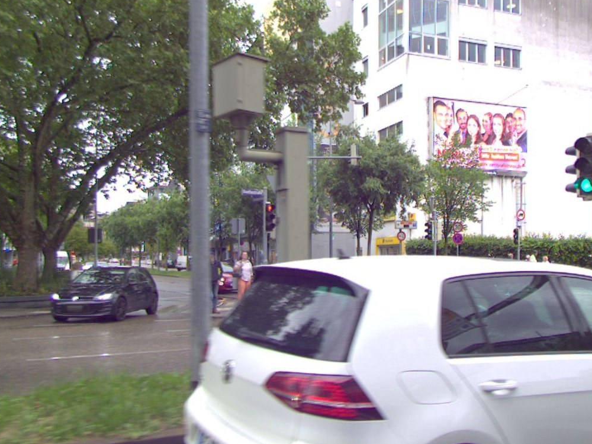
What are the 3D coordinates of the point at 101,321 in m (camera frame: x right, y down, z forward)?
(-4.66, 2.31, 14.03)

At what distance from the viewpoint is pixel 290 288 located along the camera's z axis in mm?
2749

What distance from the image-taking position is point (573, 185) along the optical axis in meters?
8.26

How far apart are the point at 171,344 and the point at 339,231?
4483 cm

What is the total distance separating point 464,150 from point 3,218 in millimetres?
23717

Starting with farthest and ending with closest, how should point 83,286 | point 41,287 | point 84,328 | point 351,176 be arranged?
point 351,176 → point 41,287 → point 83,286 → point 84,328

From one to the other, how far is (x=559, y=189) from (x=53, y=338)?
49.3 metres

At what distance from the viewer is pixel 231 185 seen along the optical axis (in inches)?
1484

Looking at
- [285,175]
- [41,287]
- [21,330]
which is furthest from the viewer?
[41,287]

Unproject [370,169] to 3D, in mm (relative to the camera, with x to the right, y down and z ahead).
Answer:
(3607, -2469, 28358)

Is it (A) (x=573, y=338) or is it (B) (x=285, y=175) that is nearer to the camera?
(A) (x=573, y=338)

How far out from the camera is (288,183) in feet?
19.5

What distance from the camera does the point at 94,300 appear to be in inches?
581

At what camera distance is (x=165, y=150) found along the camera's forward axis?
117 feet

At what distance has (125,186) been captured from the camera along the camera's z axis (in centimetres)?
3659

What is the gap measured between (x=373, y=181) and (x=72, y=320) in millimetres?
15840

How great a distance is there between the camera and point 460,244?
3757cm

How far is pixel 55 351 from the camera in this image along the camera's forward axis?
8.82 m

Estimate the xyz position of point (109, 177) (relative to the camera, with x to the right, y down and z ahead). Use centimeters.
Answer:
(-1136, -255, 3592)

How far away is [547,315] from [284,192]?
3.37 m

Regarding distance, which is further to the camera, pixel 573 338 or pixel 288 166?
pixel 288 166

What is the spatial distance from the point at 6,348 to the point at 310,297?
196 inches

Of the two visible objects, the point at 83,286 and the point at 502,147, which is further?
the point at 502,147
